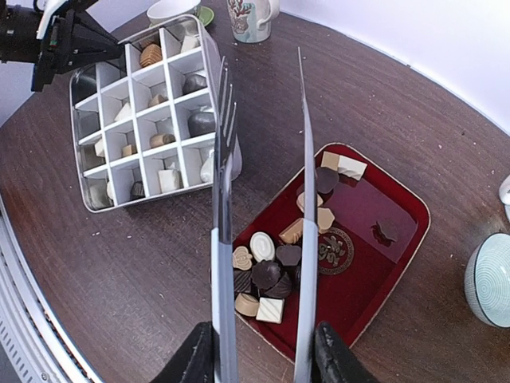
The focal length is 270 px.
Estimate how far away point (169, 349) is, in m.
0.247
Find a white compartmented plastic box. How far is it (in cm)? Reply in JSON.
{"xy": [103, 87], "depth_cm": 26.0}
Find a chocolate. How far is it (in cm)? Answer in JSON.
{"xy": [266, 273], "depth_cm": 26.4}
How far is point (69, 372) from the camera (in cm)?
22.4
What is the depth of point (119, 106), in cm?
28.4
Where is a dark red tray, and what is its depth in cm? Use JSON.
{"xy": [351, 295], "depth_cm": 26.7}
